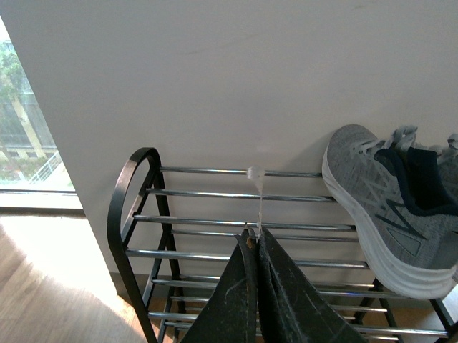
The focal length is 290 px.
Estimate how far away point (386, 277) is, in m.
0.279
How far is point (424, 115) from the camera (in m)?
0.421
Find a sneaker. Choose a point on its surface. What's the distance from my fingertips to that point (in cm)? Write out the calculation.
Where the fingertips would meet: at (253, 235), depth ≈ 10.2 cm
Sneaker: at (398, 203), depth ≈ 27.5 cm
Ahead = object depth − fingertip depth = 27.5 − 10.2 = 17.3 cm
Right of the fingertips ≈ 15.6 cm
Down from the fingertips ≈ 0.5 cm
Total distance = √(ahead² + right² + down²) = √(17.3² + 15.6² + 0.5²) = 23.3 cm
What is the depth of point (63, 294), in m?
0.867
